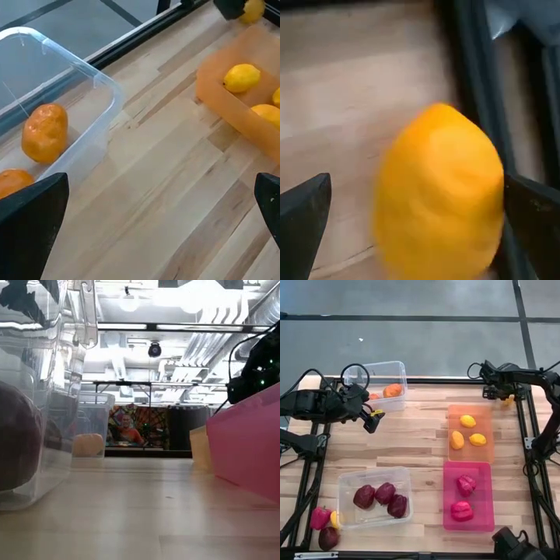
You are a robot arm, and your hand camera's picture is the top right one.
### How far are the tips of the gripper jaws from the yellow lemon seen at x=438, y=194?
That's about 17 mm.

